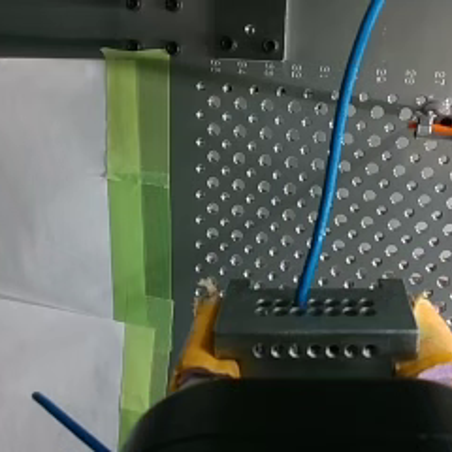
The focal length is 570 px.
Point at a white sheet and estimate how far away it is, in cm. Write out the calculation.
Position in the image: (8, 211)
Opposite edges: (8, 61), (8, 296)
Apparent size = 296 − 61 = 235 px
Actual size ≈ 19.5 cm
Distance from the camera = focal length × actual size ÷ apparent size = 570 × 19.5 ÷ 235 = 47.3 cm
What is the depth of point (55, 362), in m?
0.500
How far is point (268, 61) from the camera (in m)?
0.405
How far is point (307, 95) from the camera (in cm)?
41.1
